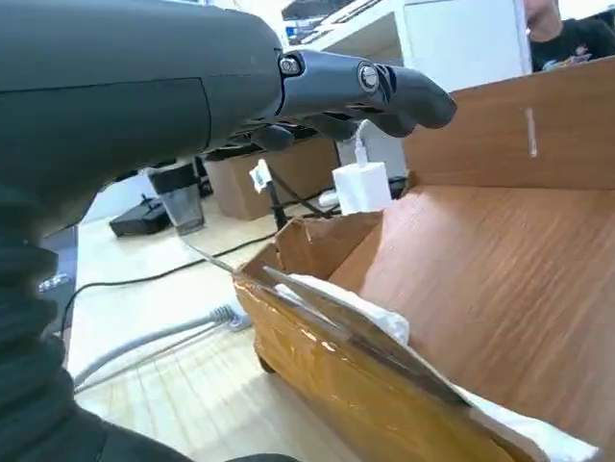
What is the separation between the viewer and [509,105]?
0.22m

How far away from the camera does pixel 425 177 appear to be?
0.29 metres

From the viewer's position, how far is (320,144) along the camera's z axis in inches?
31.15

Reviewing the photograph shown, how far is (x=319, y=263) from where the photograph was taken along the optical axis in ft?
0.89

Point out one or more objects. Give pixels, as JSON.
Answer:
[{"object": "thin card", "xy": [357, 331]}]

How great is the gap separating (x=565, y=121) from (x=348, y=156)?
0.62m

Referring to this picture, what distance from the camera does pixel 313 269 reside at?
26.8 centimetres

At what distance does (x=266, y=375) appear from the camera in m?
0.26

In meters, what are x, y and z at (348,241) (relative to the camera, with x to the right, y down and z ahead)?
(0.028, 0.007, 0.277)

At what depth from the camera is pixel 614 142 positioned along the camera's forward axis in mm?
180

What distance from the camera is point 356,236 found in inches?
10.99

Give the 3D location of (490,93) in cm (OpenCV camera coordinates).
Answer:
(10.2, -7.7, 22.2)
